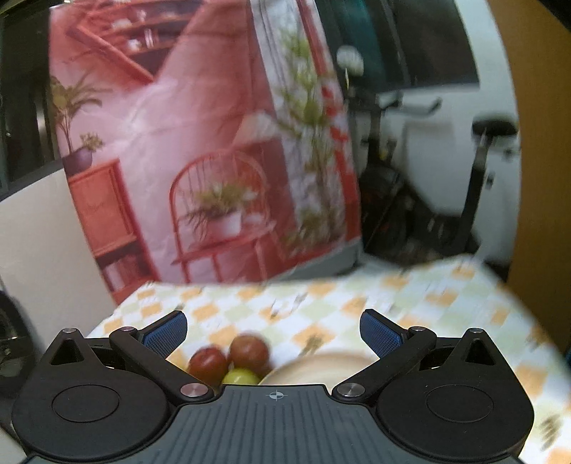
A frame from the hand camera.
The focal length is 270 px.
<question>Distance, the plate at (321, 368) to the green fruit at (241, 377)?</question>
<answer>approx. 11.1 centimetres</answer>
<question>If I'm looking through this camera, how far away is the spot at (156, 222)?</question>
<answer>approx. 90.5 centimetres</answer>
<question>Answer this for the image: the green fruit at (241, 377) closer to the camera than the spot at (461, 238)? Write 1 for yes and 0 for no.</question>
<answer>1</answer>
